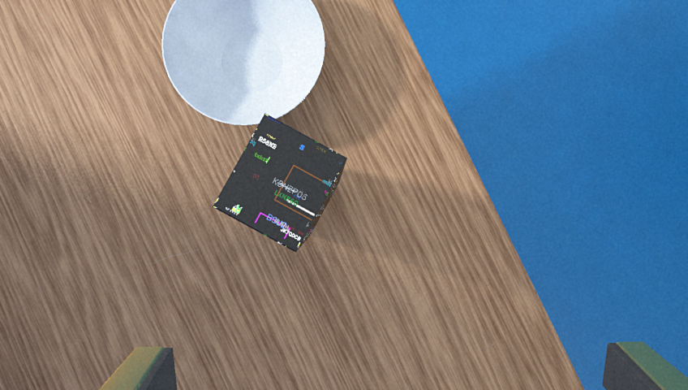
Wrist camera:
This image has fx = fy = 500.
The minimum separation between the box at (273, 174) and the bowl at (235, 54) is 1.3 inches.
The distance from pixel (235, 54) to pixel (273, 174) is 10.5 inches.
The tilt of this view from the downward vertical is 3 degrees.
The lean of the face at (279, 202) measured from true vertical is 90 degrees.
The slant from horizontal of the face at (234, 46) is 0 degrees.
